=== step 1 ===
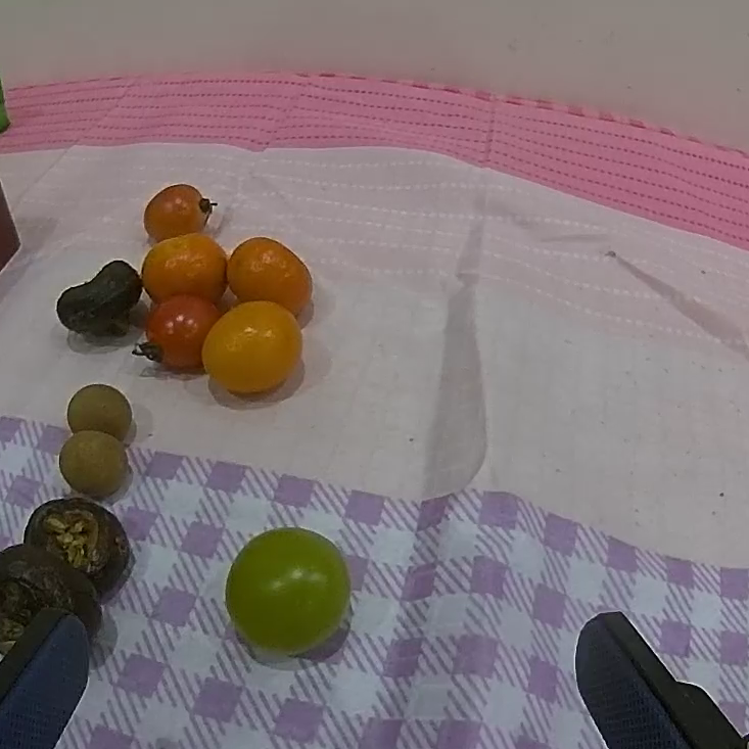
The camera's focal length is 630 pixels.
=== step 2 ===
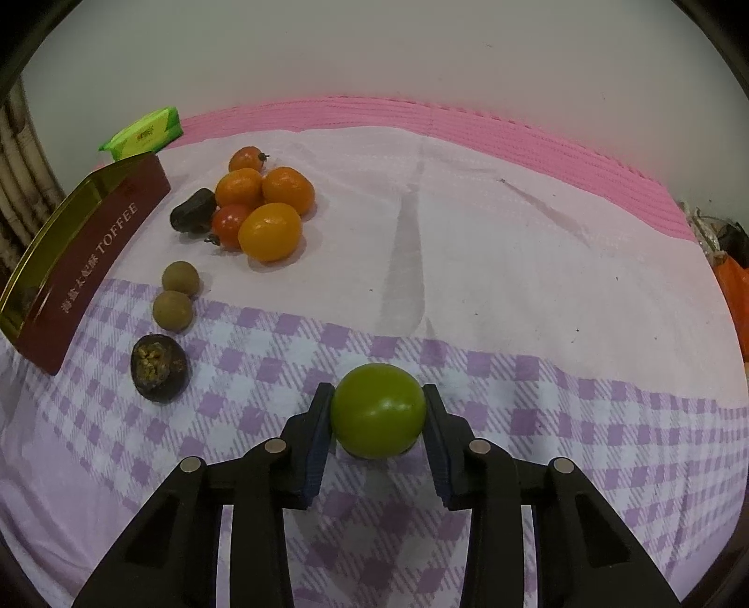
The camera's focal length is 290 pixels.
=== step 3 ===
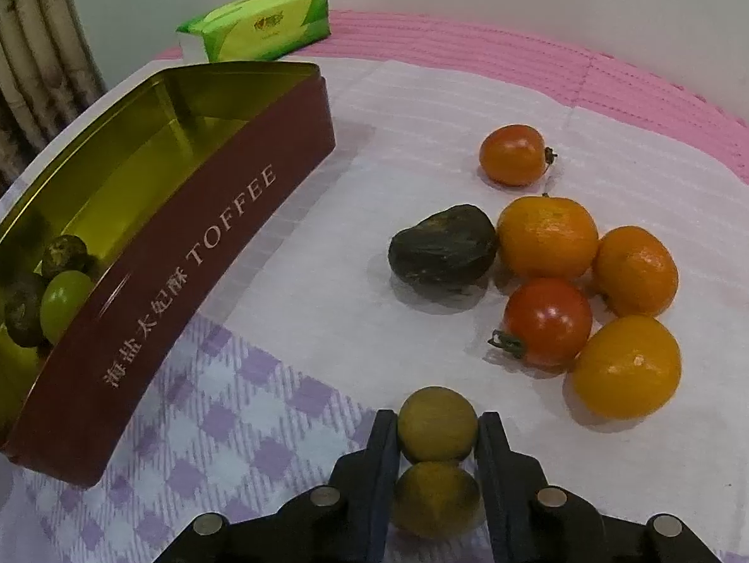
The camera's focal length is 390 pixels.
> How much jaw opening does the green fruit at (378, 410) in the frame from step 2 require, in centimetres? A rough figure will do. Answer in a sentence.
The green fruit at (378, 410) in the frame from step 2 is approximately 3 cm in width.
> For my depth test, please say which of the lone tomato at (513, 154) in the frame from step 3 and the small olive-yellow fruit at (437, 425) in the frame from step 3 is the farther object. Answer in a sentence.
Between the lone tomato at (513, 154) in the frame from step 3 and the small olive-yellow fruit at (437, 425) in the frame from step 3, the object deeper in the scene is the lone tomato.
